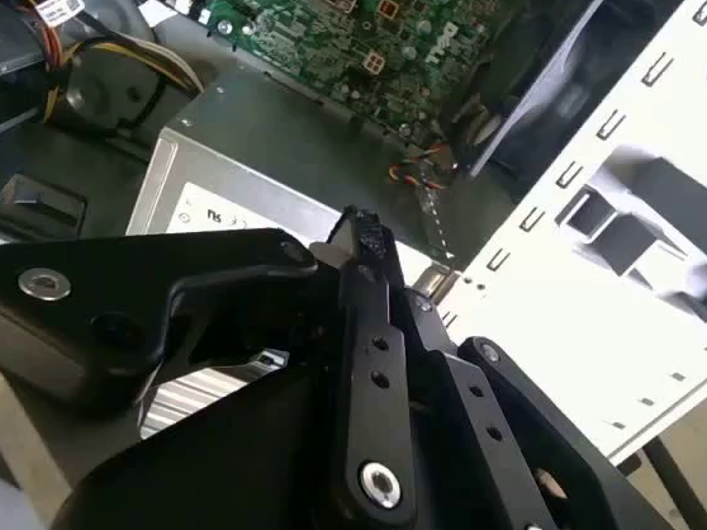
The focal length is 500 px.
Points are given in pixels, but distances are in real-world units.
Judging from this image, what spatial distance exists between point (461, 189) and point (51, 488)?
0.247 m

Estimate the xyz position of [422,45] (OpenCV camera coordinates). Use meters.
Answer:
(0.044, -0.139, 0.316)

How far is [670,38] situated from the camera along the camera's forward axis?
0.549 ft

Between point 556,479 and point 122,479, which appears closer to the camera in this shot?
point 122,479

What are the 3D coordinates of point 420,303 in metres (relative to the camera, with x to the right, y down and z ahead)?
(0.017, 0.010, 0.126)

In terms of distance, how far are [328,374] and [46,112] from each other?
308 mm

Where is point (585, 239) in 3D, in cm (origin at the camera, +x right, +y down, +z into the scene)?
(16.4, -1.8, 35.4)

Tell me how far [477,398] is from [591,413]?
0.497m

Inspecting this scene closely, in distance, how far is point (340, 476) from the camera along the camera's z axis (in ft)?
0.201

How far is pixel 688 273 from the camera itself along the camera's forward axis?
0.415m

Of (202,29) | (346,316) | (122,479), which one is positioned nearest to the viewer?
(122,479)

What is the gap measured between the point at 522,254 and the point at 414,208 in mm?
75

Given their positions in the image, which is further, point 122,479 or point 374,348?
point 374,348

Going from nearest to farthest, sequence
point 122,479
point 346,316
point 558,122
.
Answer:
point 122,479
point 346,316
point 558,122

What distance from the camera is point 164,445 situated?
62mm

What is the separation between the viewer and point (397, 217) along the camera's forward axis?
0.813 ft

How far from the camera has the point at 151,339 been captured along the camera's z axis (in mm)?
70

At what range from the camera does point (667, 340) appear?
1.519 feet

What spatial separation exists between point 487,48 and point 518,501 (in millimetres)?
254

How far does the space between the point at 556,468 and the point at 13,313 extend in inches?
3.62

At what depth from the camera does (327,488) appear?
6.1cm

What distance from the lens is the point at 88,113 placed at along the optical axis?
1.141ft

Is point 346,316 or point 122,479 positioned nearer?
point 122,479
